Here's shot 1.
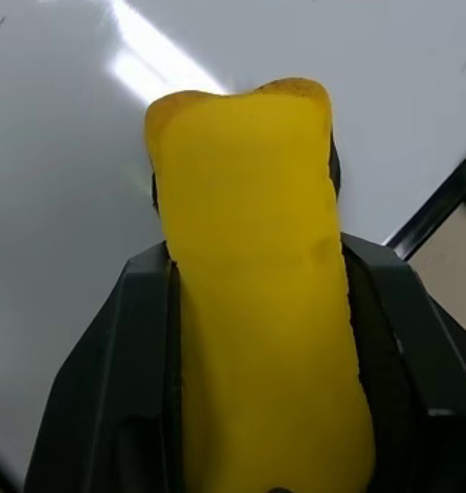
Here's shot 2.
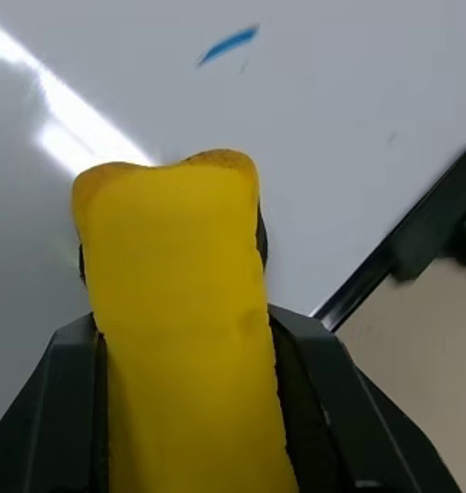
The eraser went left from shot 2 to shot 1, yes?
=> no
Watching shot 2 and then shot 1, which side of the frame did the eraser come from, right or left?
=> left
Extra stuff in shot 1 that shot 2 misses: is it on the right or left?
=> left
